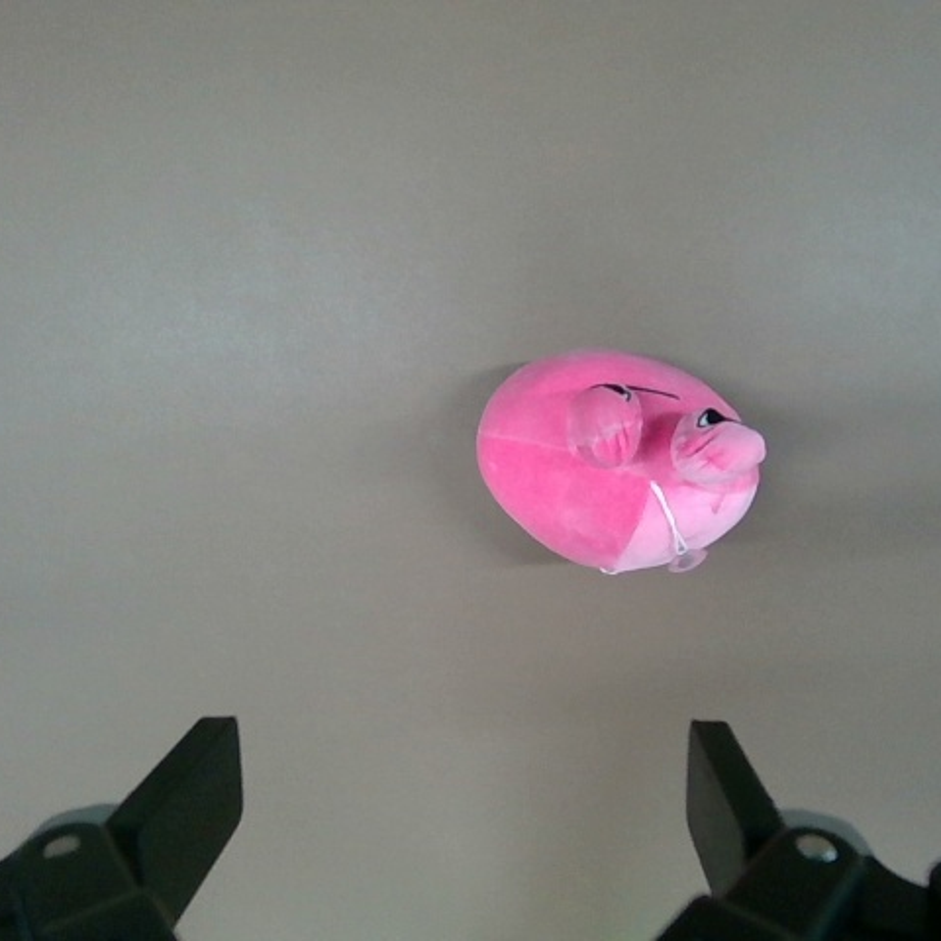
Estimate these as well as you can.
The distance from the camera to the toy comes out to 40.7 centimeters.
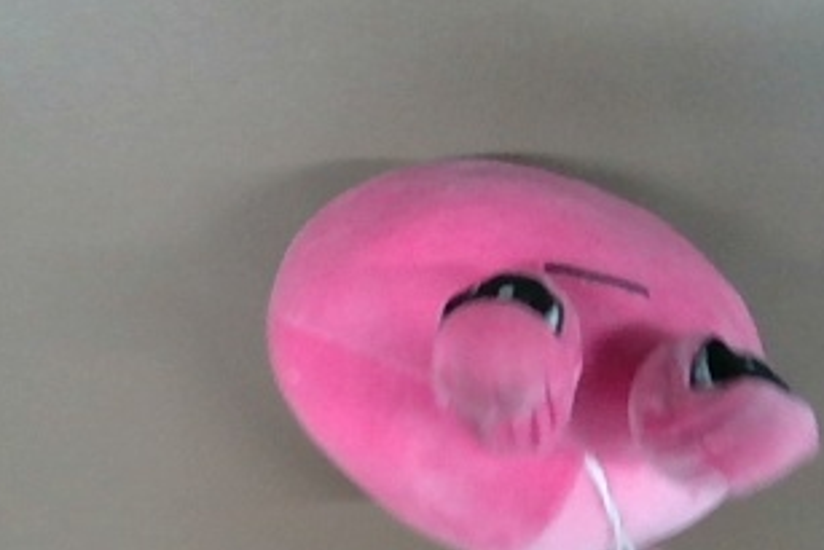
The distance from the camera to the toy comes out to 27.6 centimeters.
